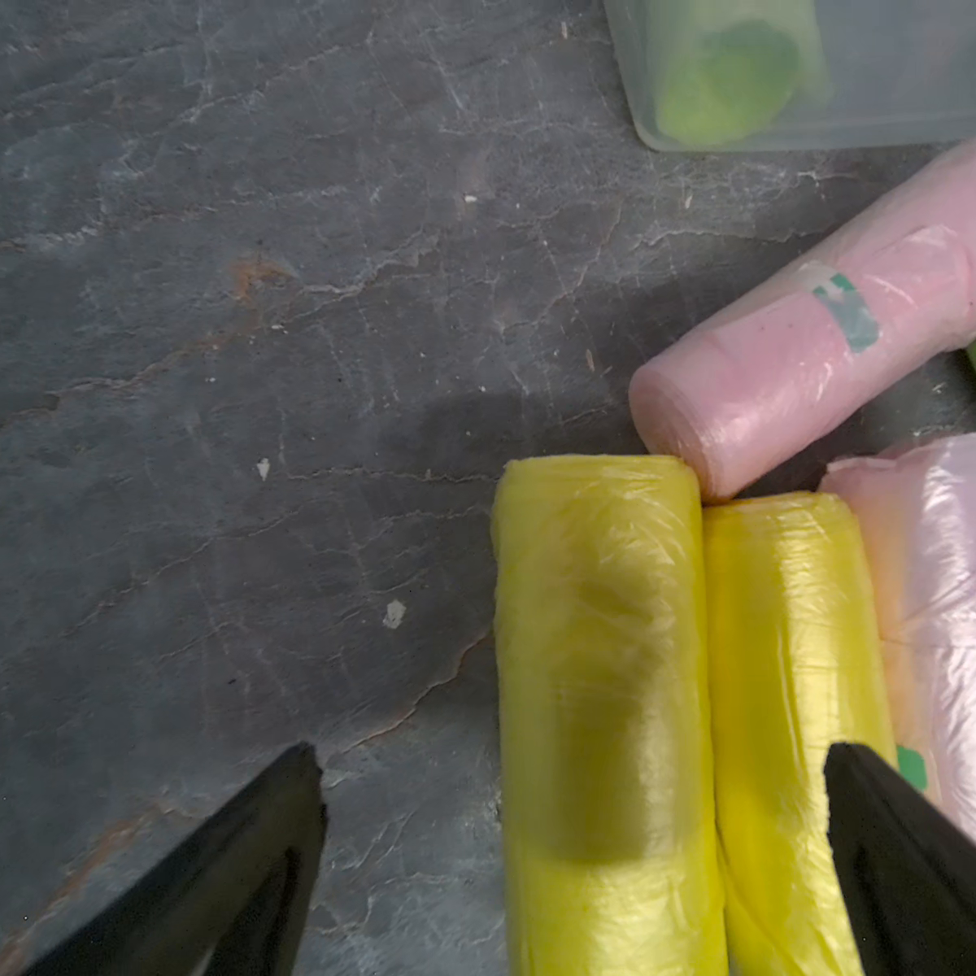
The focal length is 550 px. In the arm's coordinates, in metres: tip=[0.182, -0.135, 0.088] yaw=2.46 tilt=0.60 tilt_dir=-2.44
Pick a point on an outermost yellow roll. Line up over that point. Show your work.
Outermost yellow roll: at (599, 675)
Where the gripper would land: (549, 718)
Offset right in the image ≈ 0.012 m
Offset up in the image ≈ 0.009 m
Image right, in the arm's axes = (cos(yaw), sin(yaw)) = (cos(2.46), sin(2.46)) = (-0.777, 0.630)
Image up, in the arm's axes = (-sin(yaw), cos(yaw)) = (-0.630, -0.777)
Move = offset right * image right + offset up * image up = 0.012 * (-0.777, 0.630) + 0.009 * (-0.630, -0.777) = (-0.015, 0.001) m
New position = tip + move = (0.182, -0.135) + (-0.015, 0.001) = (0.167, -0.134) m
Distance to move = sqrt((-0.015)^2 + 0.001^2) = 0.015 m
Lined up before moving (within 0.02 m)? 0.015 < 0.02, so yes
